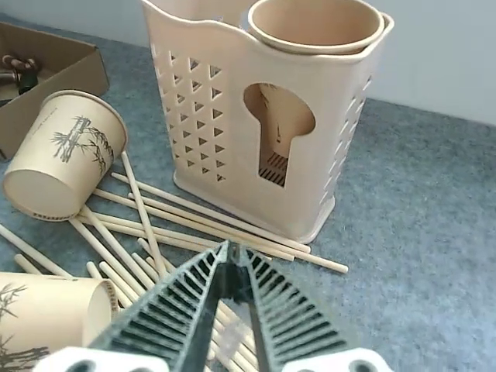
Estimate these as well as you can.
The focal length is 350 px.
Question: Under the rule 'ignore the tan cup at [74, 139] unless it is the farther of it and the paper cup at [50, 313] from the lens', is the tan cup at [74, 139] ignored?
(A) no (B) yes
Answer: (A) no

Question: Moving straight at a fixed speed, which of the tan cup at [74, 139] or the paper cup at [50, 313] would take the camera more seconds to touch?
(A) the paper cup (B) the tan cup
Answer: (B) the tan cup

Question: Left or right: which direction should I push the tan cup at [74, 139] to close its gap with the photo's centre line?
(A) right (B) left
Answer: (A) right

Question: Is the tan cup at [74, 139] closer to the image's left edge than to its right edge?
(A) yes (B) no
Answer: (A) yes

